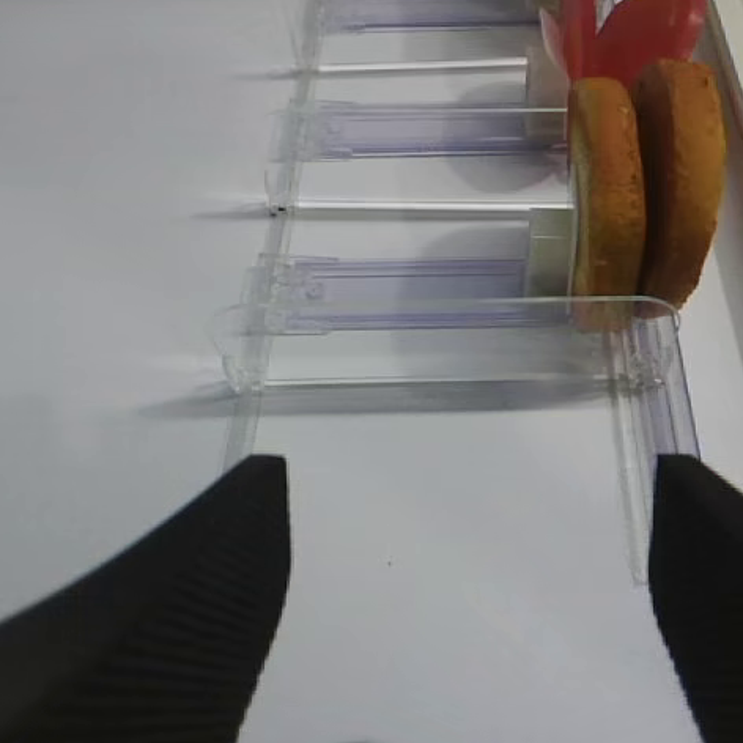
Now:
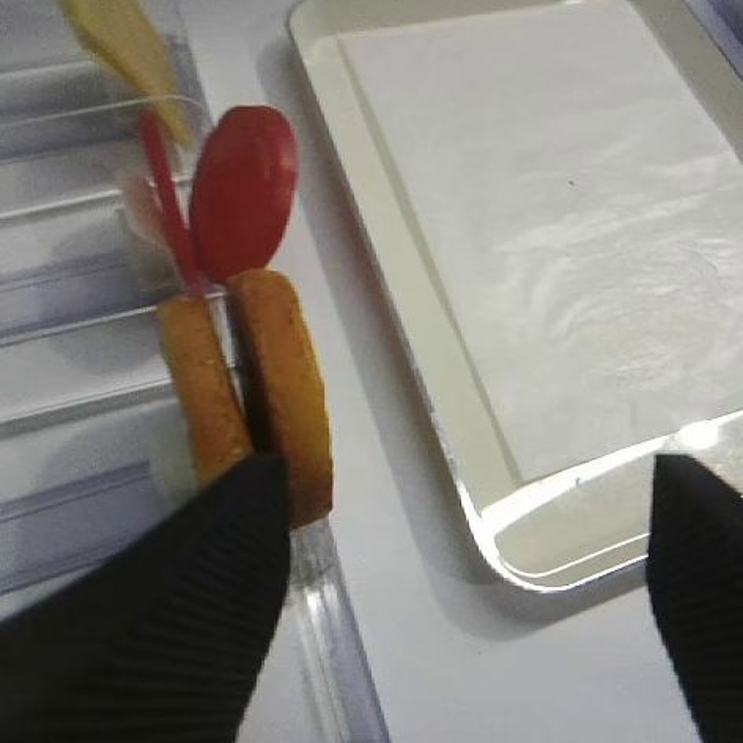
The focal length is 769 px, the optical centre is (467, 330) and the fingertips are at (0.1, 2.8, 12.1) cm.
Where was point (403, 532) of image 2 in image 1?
[740, 379]
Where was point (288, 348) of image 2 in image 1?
[701, 105]
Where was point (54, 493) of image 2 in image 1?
[432, 267]
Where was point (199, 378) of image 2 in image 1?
[612, 120]
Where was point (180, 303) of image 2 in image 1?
[598, 74]
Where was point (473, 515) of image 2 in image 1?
out of view
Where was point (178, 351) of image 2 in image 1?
[595, 100]
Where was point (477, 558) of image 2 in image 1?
out of view
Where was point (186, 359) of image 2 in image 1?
[605, 101]
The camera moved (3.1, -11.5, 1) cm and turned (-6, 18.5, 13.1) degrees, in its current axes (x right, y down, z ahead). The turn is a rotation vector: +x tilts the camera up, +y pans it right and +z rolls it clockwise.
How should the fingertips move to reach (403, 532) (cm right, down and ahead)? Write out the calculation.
Match in image 1: (740, 379)
Lens distortion: small
Corrected for the turn = (740, 379) rotated by (6, -18.5, -13.1) degrees = (478, 266)
Parallax in y = 266 − 532 = -266 px
Pixels from centre = 266 − 330 = -64 px
Depth = (focal length × move down − pixels from centre × move ahead) / parallax = (769 × (-11.5) − (-64) × 1) / (-266) = (-8843.5 − (-64)) / (-266) = -8779.5 / (-266) = 33.0 cm
Right of the camera = (x − centre x) × depth / focal length = (403 − 467) × 33.0 / 769 = -2.7 cm
Down from the camera = (y − centre y) × depth / focal length = (532 − 330) × 33.0 / 769 = 8.7 cm
From the fingertips = (right, down, depth) − fingertips = (-2.7, 8.7, 33.0) − (0.1, 2.8, 12.1) = (-2.8, 5.9, 20.9) cm
Is that point where the fingertips would close? no
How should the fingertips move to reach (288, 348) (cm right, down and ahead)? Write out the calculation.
Match in image 1: (701, 105)
Lens distortion: small
Corrected for the turn = (701, 105) rotated by (6, -18.5, -13.1) degrees = (386, 4)
Parallax in y = 4 − 348 = -344 px
Pixels from centre = 4 − 330 = -326 px
Depth = (focal length × move down − pixels from centre × move ahead) / parallax = (769 × (-11.5) − (-326) × 1) / (-344) = (-8843.5 − (-326)) / (-344) = -8517.5 / (-344) = 24.8 cm
Right of the camera = (x − centre x) × depth / focal length = (288 − 467) × 24.8 / 769 = -5.8 cm
Down from the camera = (y − centre y) × depth / focal length = (348 − 330) × 24.8 / 769 = 0.6 cm
From the fingertips = (right, down, depth) − fingertips = (-5.8, 0.6, 24.8) − (0.1, 2.8, 12.1) = (-5.9, -2.2, 12.7) cm
Is that point where the fingertips would close? no
